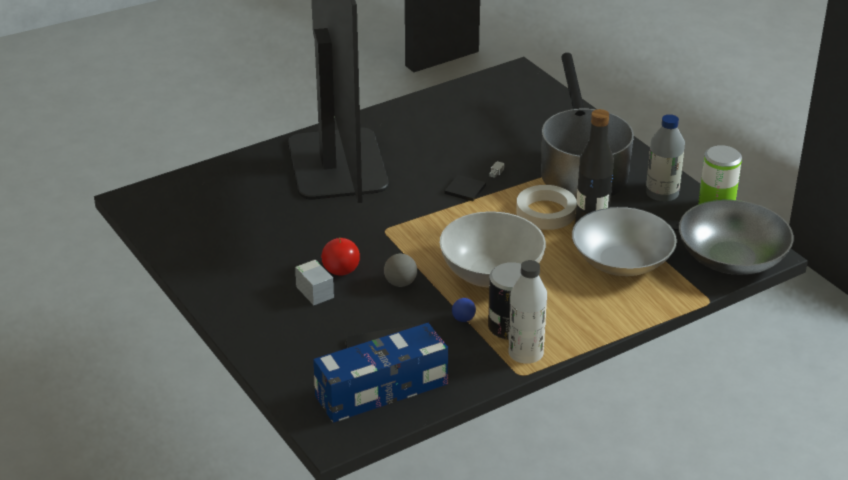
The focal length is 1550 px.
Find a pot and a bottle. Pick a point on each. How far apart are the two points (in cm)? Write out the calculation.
Pot: pixel (575, 137), depth ≈ 297.0 cm
Bottle: pixel (527, 315), depth ≈ 242.8 cm
Offset in the image plane ≈ 34.1 cm
Depth offset = 297.0 - 242.8 = 54.2 cm
Distance = √(offset in the image plane² + depth offset²) = √(34.1² + 54.2²) = 64.0 cm
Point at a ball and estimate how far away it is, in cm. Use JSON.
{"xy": [464, 310], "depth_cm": 254.6}
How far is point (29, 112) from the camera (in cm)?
480.7
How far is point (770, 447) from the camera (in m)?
3.608
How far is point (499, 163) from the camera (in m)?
2.935
